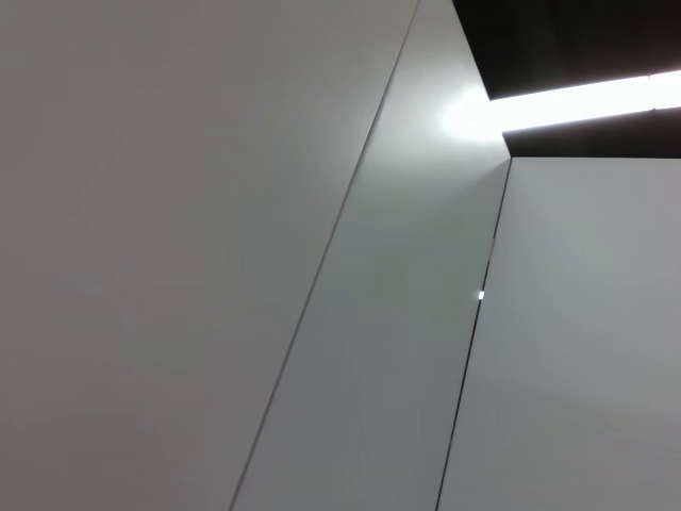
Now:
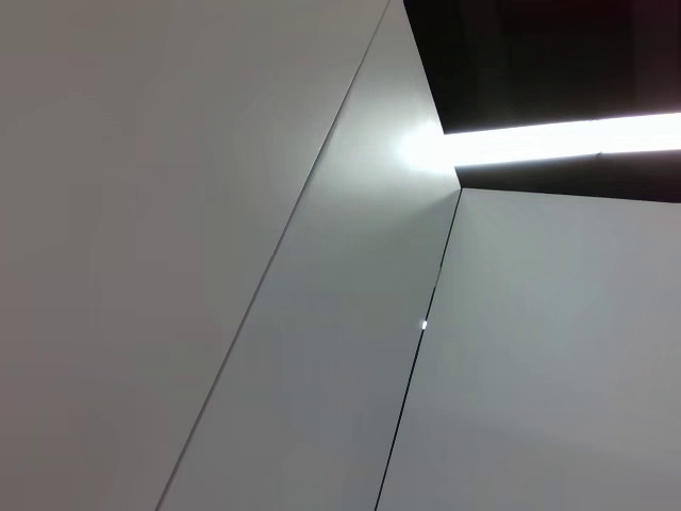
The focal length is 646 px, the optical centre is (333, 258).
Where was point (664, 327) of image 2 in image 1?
out of view
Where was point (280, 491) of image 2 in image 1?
[348, 462]
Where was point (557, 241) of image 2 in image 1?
[613, 204]
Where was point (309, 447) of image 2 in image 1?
[373, 420]
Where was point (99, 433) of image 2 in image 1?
[180, 414]
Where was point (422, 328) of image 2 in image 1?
[479, 298]
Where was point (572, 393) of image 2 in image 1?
[635, 357]
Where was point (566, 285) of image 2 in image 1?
[625, 249]
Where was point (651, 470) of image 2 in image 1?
out of view
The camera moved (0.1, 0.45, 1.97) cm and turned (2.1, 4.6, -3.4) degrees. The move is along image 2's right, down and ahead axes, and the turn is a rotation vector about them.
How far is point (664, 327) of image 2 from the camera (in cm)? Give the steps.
In image 1: out of view, so can't triangulate
Estimated depth ≈ 88.5 cm
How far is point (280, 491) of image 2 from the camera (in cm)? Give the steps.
In image 1: (348, 462)
Lens distortion: small
Without the rotation = (348, 462) rotated by (-2.1, -4.6, 3.4) degrees = (283, 488)
Shift in x = 283 − 280 = 3 px, too small to triangulate
Estimated depth ≈ 65.1 cm
